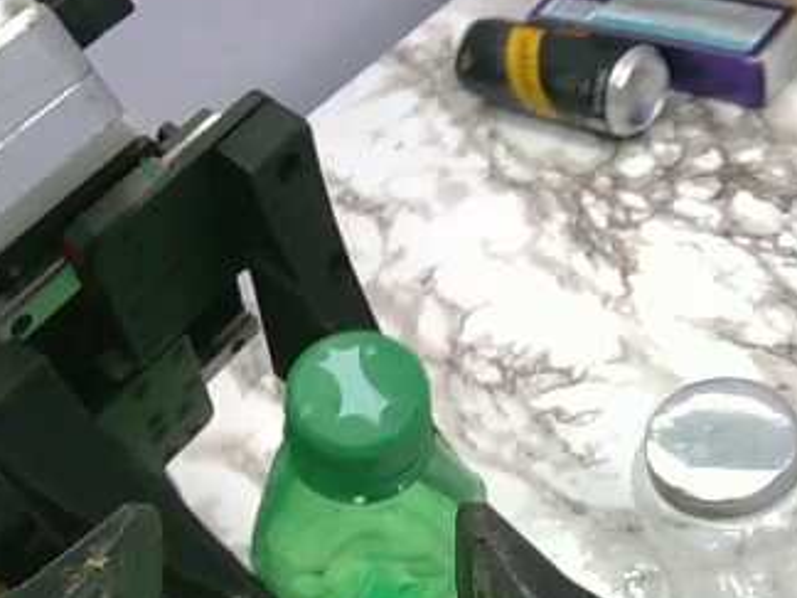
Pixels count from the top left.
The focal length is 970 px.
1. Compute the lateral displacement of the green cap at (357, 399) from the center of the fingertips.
0.9 centimeters right
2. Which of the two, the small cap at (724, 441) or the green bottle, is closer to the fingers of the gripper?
the green bottle
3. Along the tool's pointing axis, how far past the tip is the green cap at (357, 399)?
4.1 centimeters
